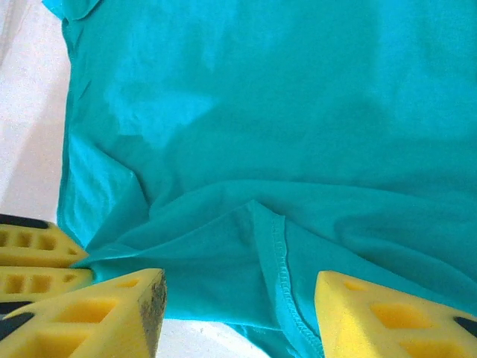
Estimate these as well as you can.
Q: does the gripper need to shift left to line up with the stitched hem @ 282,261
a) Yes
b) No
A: b
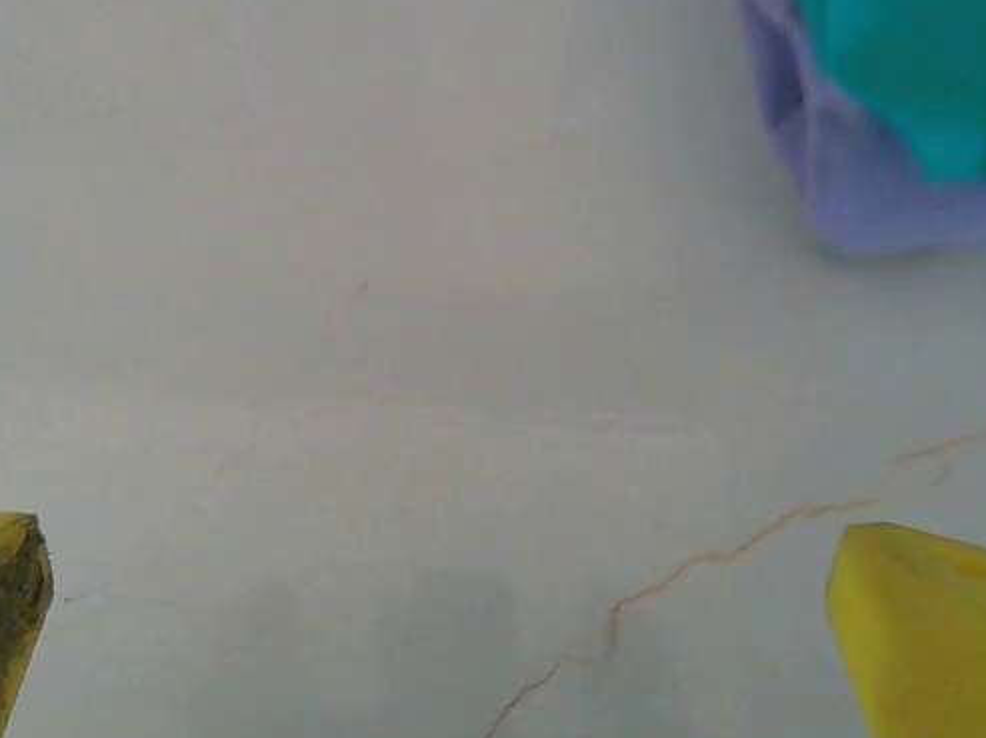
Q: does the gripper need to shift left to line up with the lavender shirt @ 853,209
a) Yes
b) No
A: b
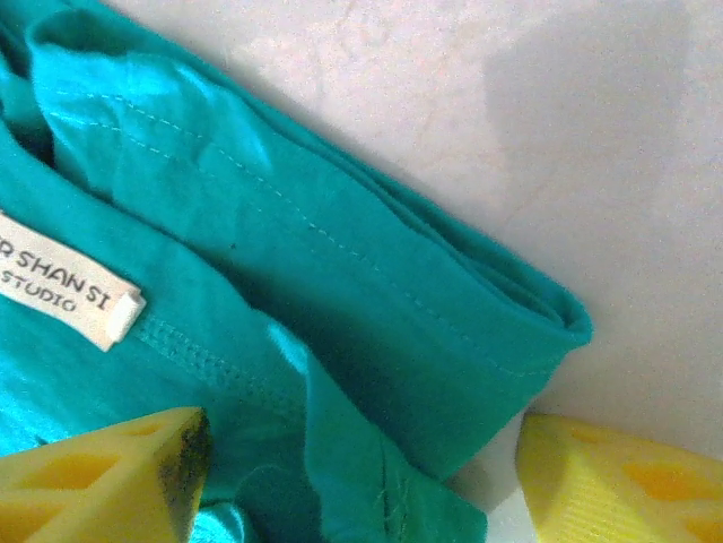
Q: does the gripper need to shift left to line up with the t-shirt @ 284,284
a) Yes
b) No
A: a
